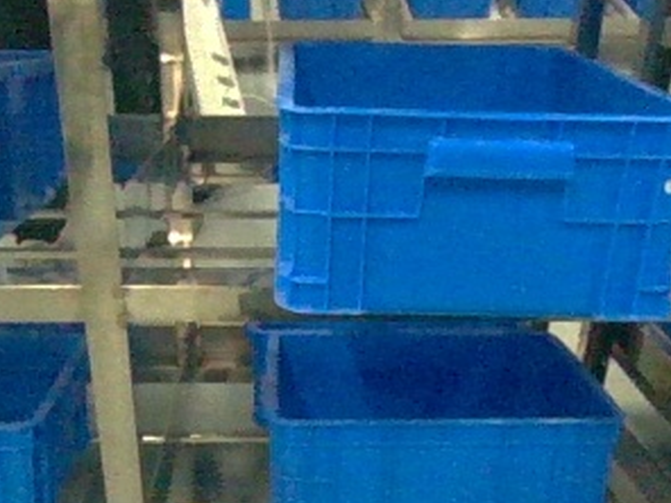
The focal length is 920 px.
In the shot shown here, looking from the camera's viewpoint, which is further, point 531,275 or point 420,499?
point 420,499

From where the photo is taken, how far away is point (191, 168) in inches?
59.89

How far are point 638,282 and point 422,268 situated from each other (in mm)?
170

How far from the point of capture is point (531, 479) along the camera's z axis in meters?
1.10

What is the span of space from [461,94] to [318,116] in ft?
1.47

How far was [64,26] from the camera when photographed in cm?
72.7

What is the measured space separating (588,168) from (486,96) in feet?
1.35

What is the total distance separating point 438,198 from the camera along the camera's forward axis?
68.8 cm

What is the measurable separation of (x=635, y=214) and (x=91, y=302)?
464 millimetres

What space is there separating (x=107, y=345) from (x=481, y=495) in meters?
0.52

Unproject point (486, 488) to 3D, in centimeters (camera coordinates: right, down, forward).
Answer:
(18.3, 28.7, 109.6)

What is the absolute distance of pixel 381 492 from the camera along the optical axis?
1.09m

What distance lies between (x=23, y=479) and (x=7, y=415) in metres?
0.22

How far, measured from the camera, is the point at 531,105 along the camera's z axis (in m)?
1.08

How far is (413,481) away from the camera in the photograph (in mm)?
1086

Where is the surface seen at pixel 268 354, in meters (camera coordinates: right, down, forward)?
(-0.094, 0.147, 1.294)

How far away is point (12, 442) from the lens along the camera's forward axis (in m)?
1.02

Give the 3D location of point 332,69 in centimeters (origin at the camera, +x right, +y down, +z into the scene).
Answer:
(-0.4, -20.7, 106.6)

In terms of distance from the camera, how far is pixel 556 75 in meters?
1.06
